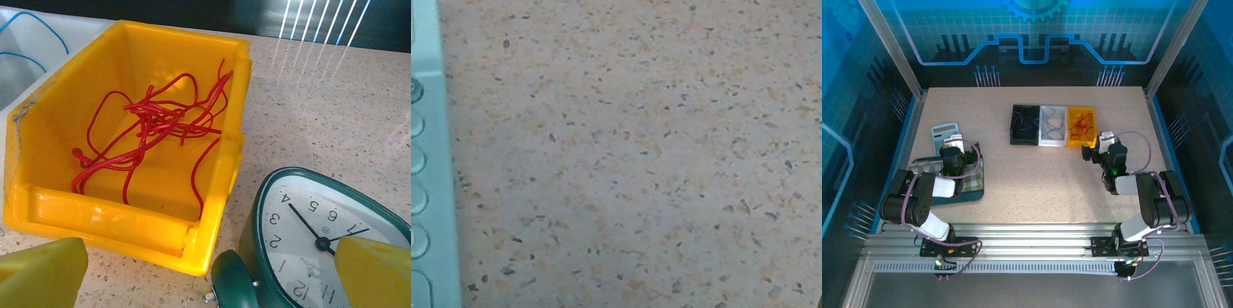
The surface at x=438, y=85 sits 19 cm from the camera.
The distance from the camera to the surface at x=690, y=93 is 24 cm.
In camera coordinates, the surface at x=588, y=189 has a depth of 20 cm.
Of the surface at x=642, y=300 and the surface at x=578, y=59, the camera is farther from the surface at x=578, y=59.
